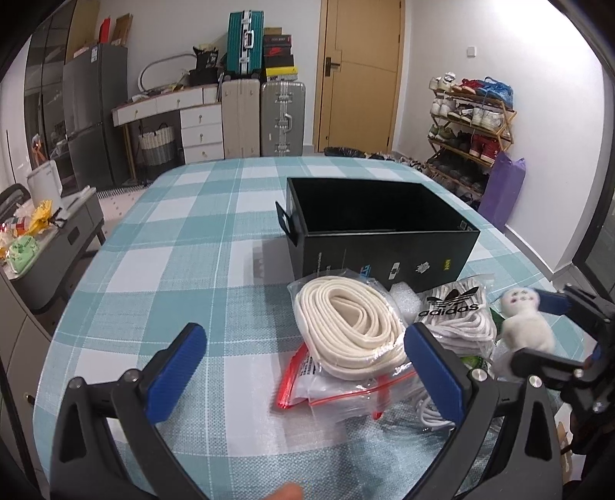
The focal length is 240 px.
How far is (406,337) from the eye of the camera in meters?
0.11

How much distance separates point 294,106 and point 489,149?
141.6 cm

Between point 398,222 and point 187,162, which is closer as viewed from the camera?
point 398,222

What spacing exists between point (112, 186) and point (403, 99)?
3047mm

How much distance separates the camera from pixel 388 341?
12.4cm

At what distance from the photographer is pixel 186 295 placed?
0.20 meters

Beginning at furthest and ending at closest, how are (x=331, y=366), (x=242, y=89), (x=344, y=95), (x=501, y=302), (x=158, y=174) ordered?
(x=344, y=95) > (x=158, y=174) > (x=242, y=89) > (x=501, y=302) > (x=331, y=366)

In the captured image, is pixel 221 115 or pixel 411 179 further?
pixel 221 115

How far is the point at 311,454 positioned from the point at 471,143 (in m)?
1.75

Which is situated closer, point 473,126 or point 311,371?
point 311,371

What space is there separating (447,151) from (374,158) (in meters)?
0.65

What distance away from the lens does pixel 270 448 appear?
106 millimetres

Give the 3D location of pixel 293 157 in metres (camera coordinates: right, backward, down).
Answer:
(-0.033, -0.577, -0.254)

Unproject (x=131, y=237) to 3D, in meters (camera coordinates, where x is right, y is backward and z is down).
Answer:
(-0.246, -0.265, -0.025)

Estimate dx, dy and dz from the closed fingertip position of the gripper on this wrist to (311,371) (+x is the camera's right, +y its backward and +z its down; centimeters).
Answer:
(0.3, 0.2, 3.4)

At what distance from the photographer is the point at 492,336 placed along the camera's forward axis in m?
0.10

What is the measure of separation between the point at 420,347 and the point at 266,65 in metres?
2.04

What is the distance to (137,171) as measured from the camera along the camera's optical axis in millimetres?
1650

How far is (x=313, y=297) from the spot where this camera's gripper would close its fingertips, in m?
0.03

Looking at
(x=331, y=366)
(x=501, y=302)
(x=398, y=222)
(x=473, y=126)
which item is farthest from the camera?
(x=473, y=126)

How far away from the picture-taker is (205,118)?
148.1cm

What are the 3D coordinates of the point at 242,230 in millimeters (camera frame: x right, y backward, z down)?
(-80, -289, -31)

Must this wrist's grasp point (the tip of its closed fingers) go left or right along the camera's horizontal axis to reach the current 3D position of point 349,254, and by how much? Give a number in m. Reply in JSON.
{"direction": "right", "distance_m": 0.031}

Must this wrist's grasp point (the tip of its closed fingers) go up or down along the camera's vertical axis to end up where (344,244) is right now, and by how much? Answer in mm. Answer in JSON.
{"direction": "up", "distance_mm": 43}

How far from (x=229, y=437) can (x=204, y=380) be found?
0.149 feet

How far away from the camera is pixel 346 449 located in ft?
0.35

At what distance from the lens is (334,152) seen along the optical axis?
1.28 meters
